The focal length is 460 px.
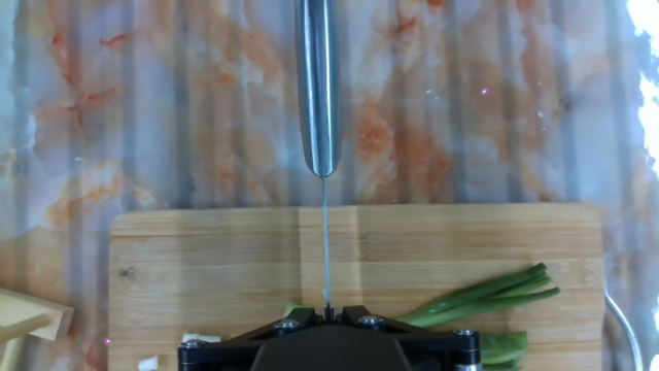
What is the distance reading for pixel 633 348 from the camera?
12.89 inches

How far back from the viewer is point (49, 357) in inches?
13.23

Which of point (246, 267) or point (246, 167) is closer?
point (246, 267)

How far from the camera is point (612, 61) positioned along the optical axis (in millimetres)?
347

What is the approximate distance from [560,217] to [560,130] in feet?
0.221

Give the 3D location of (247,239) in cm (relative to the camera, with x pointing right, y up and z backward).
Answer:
(-6.0, -3.3, -32.5)

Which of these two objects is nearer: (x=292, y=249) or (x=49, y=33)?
(x=292, y=249)

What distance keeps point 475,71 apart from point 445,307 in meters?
0.173

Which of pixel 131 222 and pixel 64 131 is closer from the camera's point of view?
pixel 131 222

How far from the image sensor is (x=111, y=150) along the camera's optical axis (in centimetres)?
34.7

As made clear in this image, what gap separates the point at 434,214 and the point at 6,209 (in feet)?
1.026

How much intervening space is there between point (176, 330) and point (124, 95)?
0.177m

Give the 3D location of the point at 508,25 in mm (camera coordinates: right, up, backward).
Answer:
(131, 125, -350)

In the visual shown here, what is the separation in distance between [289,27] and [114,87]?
139mm

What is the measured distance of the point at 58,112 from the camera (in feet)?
1.146

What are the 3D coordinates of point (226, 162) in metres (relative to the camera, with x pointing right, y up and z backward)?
(-0.080, 0.022, -0.345)

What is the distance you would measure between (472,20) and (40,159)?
33.9 centimetres

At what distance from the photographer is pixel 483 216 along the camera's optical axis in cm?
32.3

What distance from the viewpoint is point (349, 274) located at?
322 mm

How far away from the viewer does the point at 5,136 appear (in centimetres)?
34.8

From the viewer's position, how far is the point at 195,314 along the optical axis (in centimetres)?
32.0
